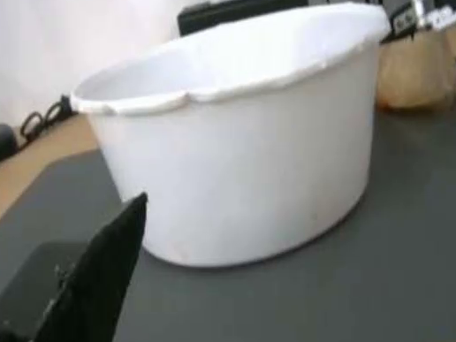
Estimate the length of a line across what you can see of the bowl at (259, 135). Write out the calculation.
Actual span ≈ 17.4 cm
Edge pixels: (114, 184), (374, 97)
Span in the image = √((374 - 114)² + (184 - 97)²) = 274 px
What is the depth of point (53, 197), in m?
0.437
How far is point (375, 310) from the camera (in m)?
0.220
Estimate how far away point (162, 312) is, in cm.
25.3
